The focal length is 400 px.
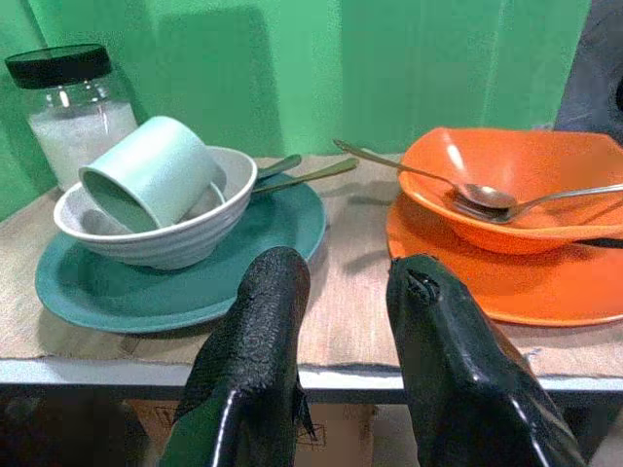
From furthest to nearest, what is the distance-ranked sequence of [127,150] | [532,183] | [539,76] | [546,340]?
[539,76] → [532,183] → [127,150] → [546,340]

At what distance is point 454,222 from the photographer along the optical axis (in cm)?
27.2

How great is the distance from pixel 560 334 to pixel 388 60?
1.058 feet

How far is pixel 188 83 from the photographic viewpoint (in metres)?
0.464

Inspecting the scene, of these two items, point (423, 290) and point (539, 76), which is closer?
point (423, 290)

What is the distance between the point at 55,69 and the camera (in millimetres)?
375

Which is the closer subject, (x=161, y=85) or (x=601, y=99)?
(x=161, y=85)

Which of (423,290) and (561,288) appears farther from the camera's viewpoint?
(561,288)

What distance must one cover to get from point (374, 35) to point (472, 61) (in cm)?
11.0

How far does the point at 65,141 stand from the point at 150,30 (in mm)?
152

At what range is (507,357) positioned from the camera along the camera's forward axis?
0.207 ft

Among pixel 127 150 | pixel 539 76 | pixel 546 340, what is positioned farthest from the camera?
pixel 539 76

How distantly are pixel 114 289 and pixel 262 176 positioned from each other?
167mm

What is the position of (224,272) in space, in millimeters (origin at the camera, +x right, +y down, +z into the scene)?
(-70, 30, 311)

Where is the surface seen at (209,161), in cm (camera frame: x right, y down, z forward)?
(-8.7, -6.2, 33.1)

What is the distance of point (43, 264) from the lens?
0.291 meters

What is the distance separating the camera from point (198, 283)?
0.994ft

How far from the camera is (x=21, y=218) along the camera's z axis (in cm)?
41.3

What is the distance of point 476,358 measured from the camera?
62 millimetres

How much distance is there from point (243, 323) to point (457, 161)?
0.350m

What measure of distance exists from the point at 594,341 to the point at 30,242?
459mm

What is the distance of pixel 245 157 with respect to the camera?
0.341 meters

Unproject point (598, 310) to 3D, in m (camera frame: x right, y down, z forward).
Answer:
(0.176, 0.047, 0.245)
